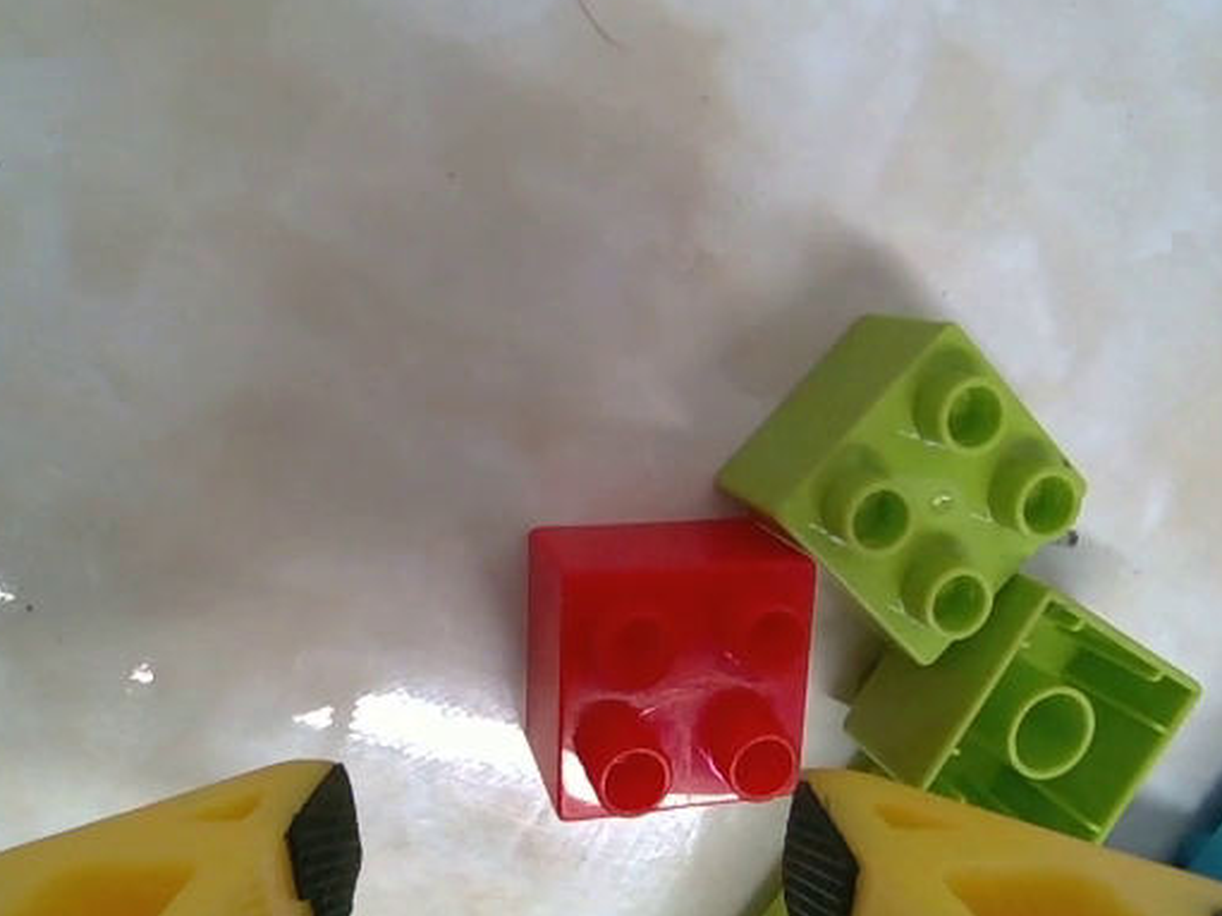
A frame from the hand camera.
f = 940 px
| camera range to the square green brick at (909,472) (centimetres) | 11.2 |
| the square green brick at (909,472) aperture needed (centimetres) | 3.6 |
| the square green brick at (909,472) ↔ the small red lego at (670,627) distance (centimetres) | 3.4 |
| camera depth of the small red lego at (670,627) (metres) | 0.109 |
